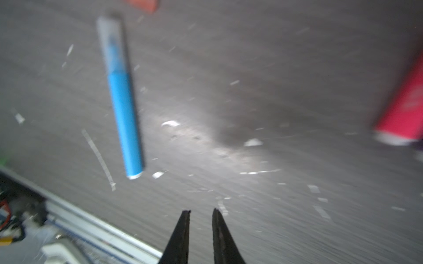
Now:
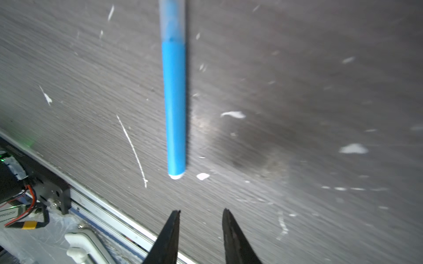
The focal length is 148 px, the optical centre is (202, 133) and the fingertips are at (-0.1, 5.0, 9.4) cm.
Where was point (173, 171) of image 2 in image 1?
[130, 173]
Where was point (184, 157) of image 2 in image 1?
[139, 160]
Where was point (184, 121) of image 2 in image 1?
[135, 131]
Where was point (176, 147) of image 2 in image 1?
[131, 153]
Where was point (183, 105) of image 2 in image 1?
[132, 119]
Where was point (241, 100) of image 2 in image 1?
[175, 112]
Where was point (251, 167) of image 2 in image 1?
[192, 163]
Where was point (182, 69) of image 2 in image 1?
[127, 92]
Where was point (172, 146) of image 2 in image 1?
[128, 153]
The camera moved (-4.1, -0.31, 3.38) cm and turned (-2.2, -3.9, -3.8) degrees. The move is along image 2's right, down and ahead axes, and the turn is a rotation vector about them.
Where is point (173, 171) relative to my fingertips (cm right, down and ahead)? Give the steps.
In image 1: (130, 173)
Lens distortion: small
Corrected for the turn = (130, 173) rotated by (2.2, 3.9, 3.8) degrees = (140, 162)
Shift in x = 140 - 173 = -33 px
Pixels from centre = 140 - 202 = -62 px
Depth = (focal length * move right - pixels from centre * move ahead) / shift = (148 * (-4.1) - (-62) * 3.38) / (-33) = (-606.8 - (-209.56)) / (-33) = -397.24 / (-33) = 12.0 cm
Right of the camera ~ -2.4 cm
Down from the camera ~ 2.9 cm
From the fingertips = (right, down, depth) - fingertips = (-2.4, 2.9, 12.0) - (-0.1, 5.0, 9.4) = (-2.3, -2.1, 2.6) cm
Between the fingers? no
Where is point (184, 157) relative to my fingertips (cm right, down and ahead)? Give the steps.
In image 1: (139, 160)
Lens distortion: small
Corrected for the turn = (139, 160) rotated by (2.2, 3.9, 3.8) degrees = (149, 150)
Shift in x = 149 - 184 = -35 px
Pixels from centre = 149 - 202 = -53 px
Depth = (focal length * move right - pixels from centre * move ahead) / shift = (148 * (-4.1) - (-53) * 3.38) / (-35) = (-606.8 - (-179.14)) / (-35) = -427.66 / (-35) = 12.2 cm
Right of the camera ~ -1.5 cm
Down from the camera ~ 1.8 cm
From the fingertips = (right, down, depth) - fingertips = (-1.5, 1.8, 12.2) - (-0.1, 5.0, 9.4) = (-1.4, -3.2, 2.8) cm
Between the fingers? no
